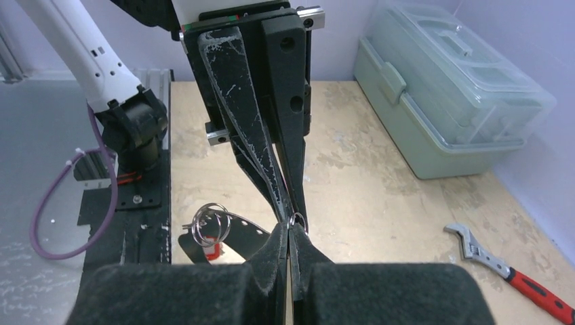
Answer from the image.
Query: Find the distance between the spot at 169,24 and the camera.
Result: Maybe 24.1 centimeters.
Query: How far into the scene is the spot at 173,170, counting from the camera?
Result: 53.7 centimeters from the camera.
Query: Tell me the distance from the camera to the spot at 534,221.
Result: 61.0 centimeters, roughly.
Query: Depth reading at the spot at 373,187?
Result: Its depth is about 59.1 centimeters.
Query: Along the viewing direction, how far away is the spot at 27,126?
Result: I'd estimate 53.6 centimeters.
Query: How far from the camera would you say the spot at 499,87 is?
Result: Maybe 50.3 centimeters.
Query: please estimate depth for the spot at 220,32
Result: Depth: 13.9 centimeters.
